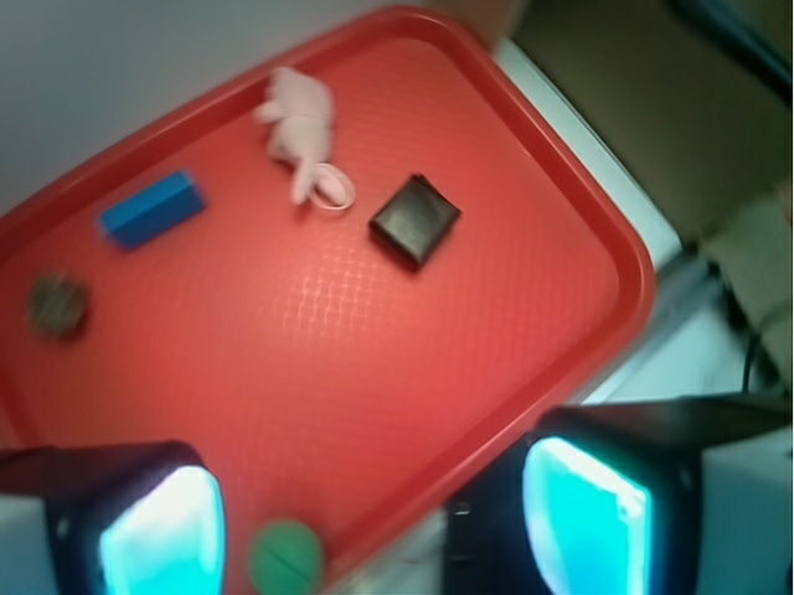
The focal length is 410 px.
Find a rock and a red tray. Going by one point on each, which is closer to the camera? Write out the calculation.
Rock: at (57, 308), depth ≈ 25.3 cm
Red tray: at (597, 236), depth ≈ 30.9 cm
Compare the depths: 25.3 < 30.9
Closer to the camera: rock
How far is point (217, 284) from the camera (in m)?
0.28
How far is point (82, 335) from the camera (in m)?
0.27
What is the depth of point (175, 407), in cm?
26.8
